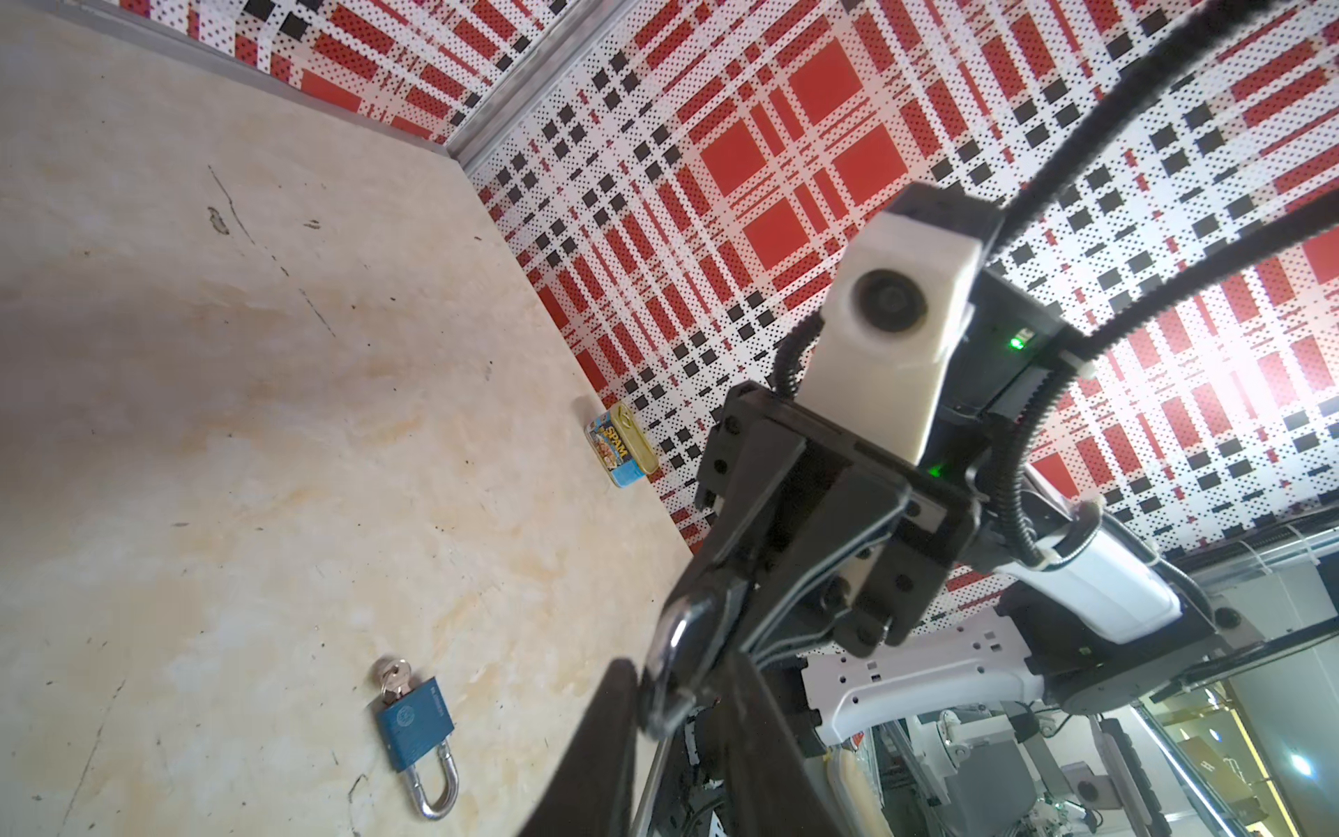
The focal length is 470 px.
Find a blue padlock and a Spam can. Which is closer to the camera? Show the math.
Blue padlock: pixel (415, 725), depth: about 28.8 cm
Spam can: pixel (625, 451), depth: about 62.2 cm
Comparison: 28.8 < 62.2
Answer: blue padlock
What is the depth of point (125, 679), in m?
0.211
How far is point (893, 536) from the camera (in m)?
0.169
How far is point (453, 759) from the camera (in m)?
0.309
